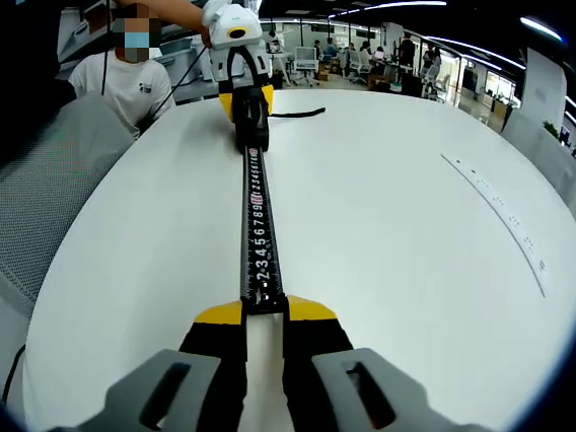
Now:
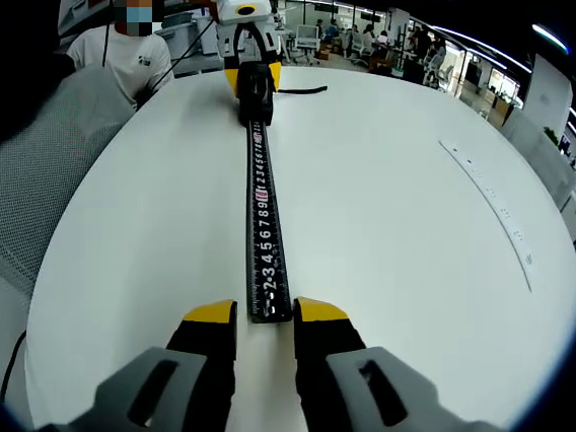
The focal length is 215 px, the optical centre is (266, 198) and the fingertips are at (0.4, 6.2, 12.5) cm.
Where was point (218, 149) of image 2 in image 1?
[215, 174]
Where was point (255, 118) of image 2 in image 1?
[251, 144]
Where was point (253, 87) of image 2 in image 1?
[246, 112]
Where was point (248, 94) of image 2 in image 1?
[243, 119]
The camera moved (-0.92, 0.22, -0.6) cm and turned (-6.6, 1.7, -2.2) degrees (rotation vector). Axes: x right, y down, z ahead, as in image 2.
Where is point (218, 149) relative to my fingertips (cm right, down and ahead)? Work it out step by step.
Same point in image 1: (215, 174)
Lens distortion: small
Without the rotation = (215, 174) rotated by (6.6, -1.7, 2.2) degrees = (209, 146)
Shift in x = 209 - 218 = -9 px, too small to triangulate
Depth ~ 25.0 cm
Right of the camera ~ -5.8 cm
Down from the camera ~ -5.9 cm
From the fingertips = (right, down, depth) - fingertips = (-5.8, -5.9, 25.0) - (0.4, 6.2, 12.5) = (-6.2, -12.1, 12.5) cm
If I closed now, would that point be between the fingertips? no
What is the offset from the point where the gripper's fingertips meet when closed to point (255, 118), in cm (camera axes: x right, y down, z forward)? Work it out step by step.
Same point in image 1: (251, 144)
Lens distortion: small
Without the rotation = (251, 144) rotated by (6.6, -1.7, 2.2) degrees = (247, 116)
Shift in x = 247 - 255 = -8 px, too small to triangulate
Depth ~ 27.5 cm
Right of the camera ~ -1.6 cm
Down from the camera ~ -10.9 cm
From the fingertips = (right, down, depth) - fingertips = (-1.6, -10.9, 27.5) - (0.4, 6.2, 12.5) = (-2.0, -17.1, 15.0) cm
If I closed now, would that point be between the fingertips? no
